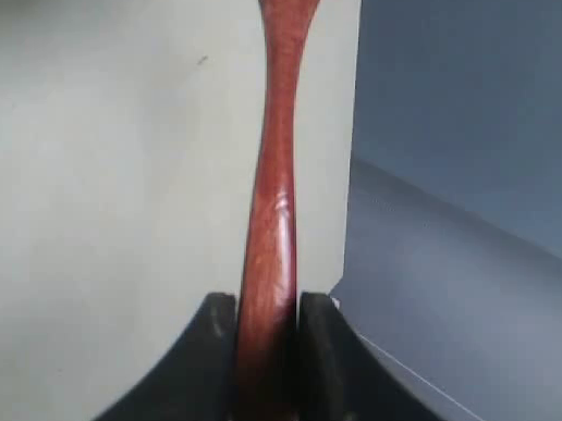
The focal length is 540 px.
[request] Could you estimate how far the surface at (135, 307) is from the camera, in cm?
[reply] The surface at (135, 307) sits about 37.8 centimeters away.
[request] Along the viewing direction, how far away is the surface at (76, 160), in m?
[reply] It's about 0.275 meters away.
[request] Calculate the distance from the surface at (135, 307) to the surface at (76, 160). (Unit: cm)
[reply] 13.9 centimeters
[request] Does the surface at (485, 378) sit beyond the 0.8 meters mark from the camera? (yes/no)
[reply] Yes.
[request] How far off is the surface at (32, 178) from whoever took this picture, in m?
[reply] 0.258 meters.
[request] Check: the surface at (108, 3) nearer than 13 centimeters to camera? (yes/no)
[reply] No.
